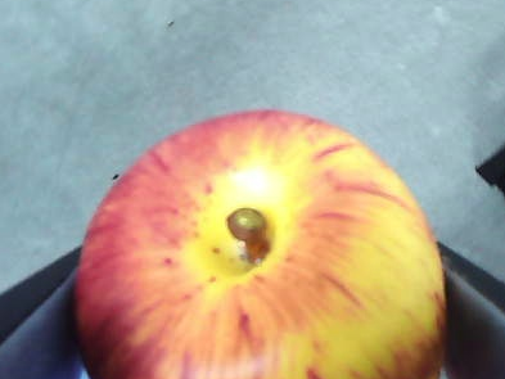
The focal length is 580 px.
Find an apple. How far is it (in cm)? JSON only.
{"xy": [261, 279], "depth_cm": 8.9}
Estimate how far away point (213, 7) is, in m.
0.436
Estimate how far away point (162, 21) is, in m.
0.431
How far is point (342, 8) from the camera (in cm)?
43.8
